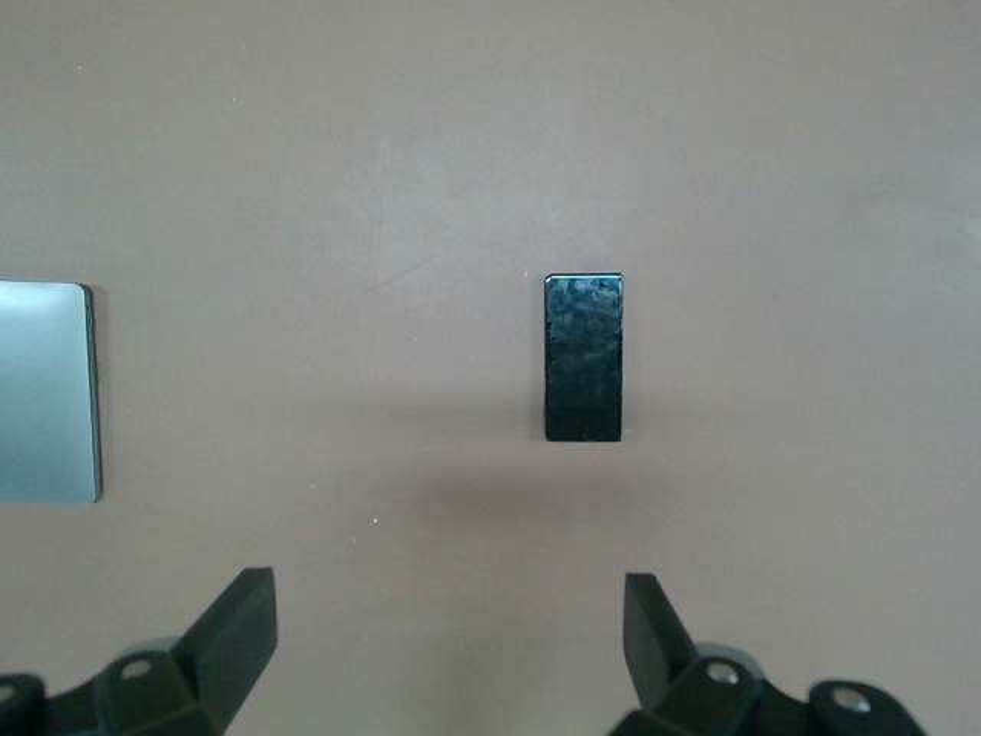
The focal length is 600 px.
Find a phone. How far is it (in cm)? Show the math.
Position in the image: (584, 302)
Edge pixels: (583, 273), (583, 440)
Span in the image = 440 − 273 = 167 px
Real span ≈ 15.5 cm
Distance = focal length × real span / span in the image = 600 × 15.5 / 167 = 55.7 cm
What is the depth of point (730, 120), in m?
0.53
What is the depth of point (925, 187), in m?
0.54
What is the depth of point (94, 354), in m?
0.56
